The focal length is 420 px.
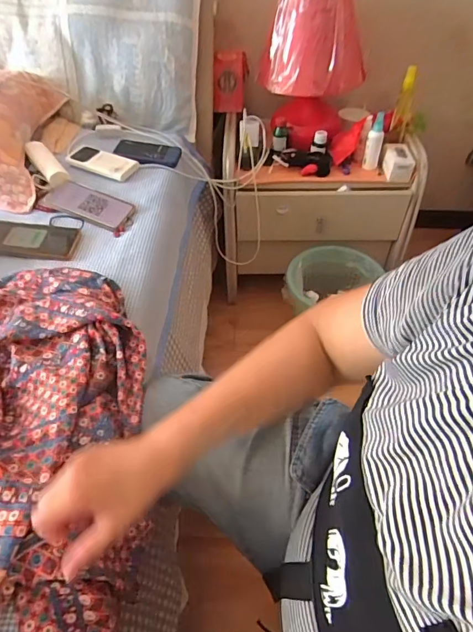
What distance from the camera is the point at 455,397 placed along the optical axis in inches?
10.02

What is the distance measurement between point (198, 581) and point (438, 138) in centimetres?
144.6

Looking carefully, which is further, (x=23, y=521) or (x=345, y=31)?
(x=345, y=31)

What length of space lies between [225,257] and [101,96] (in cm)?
49.7

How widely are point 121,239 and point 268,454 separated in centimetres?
47.8

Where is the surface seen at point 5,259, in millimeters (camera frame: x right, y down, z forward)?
(-399, -98, 724)

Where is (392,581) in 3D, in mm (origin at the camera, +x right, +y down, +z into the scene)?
(94, 159, 252)

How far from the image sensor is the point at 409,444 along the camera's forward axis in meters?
0.278

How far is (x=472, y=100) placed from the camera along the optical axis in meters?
1.303

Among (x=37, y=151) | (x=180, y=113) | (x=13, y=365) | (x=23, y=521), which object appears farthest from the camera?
(x=180, y=113)

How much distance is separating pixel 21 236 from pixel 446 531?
0.760 meters

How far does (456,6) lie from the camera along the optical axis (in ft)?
3.583

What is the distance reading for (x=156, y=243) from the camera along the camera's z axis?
78.2cm

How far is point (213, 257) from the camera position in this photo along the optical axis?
1.191 m

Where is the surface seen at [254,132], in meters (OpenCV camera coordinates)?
(0.047, -0.480, 1.098)

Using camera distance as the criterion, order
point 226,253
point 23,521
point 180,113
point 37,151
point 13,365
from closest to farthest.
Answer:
point 23,521 < point 13,365 < point 37,151 < point 180,113 < point 226,253

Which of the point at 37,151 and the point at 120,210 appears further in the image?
the point at 37,151

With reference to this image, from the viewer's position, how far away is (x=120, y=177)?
2.861 feet

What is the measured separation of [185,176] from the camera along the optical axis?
942mm

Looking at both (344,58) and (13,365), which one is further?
(344,58)

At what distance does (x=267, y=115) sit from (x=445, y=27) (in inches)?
20.18

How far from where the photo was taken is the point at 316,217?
1.103 meters

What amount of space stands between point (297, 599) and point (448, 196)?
4.785 ft
